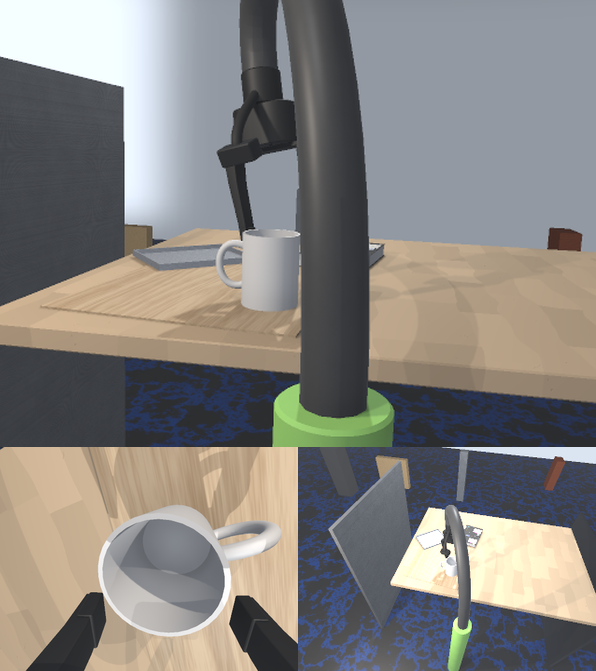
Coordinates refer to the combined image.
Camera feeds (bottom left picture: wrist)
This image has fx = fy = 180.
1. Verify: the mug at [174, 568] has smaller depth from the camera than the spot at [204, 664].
yes
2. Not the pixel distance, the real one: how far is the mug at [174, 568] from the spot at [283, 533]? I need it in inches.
approx. 4.1 inches
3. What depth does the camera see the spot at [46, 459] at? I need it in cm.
approx. 19.8 centimetres
